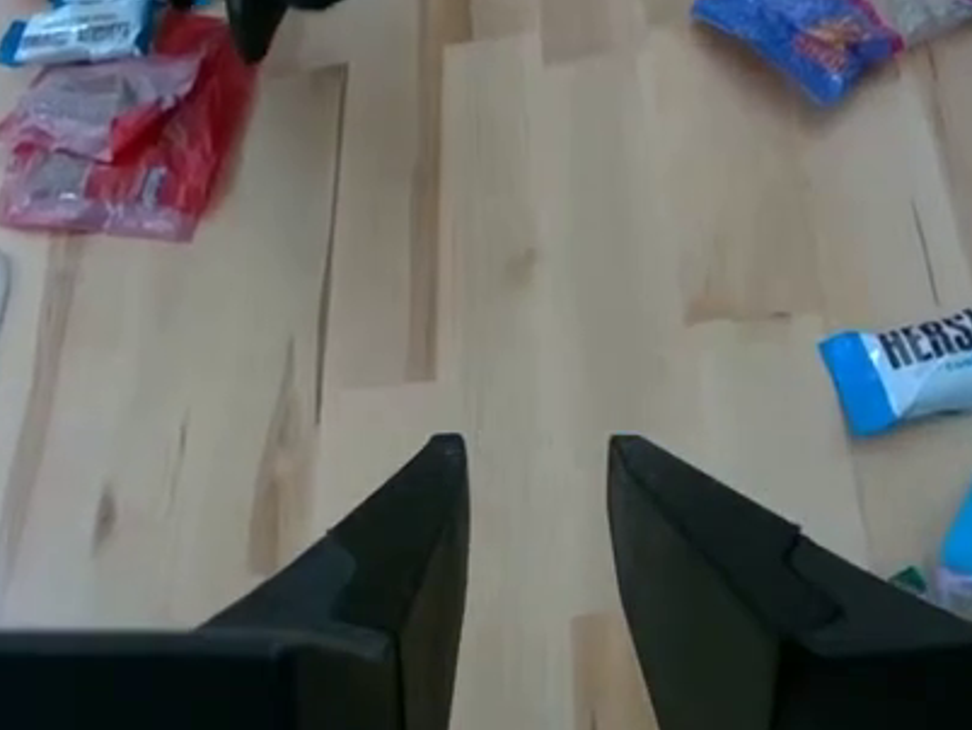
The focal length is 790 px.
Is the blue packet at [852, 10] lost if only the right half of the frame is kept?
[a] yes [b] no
b
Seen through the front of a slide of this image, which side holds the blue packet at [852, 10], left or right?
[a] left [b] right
b
